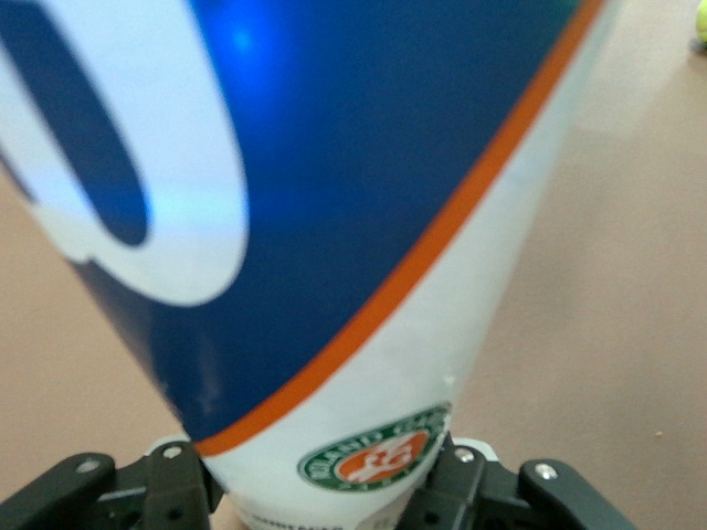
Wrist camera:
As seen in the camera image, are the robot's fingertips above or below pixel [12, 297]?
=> below
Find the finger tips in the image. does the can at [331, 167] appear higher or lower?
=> higher
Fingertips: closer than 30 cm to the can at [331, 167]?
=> yes
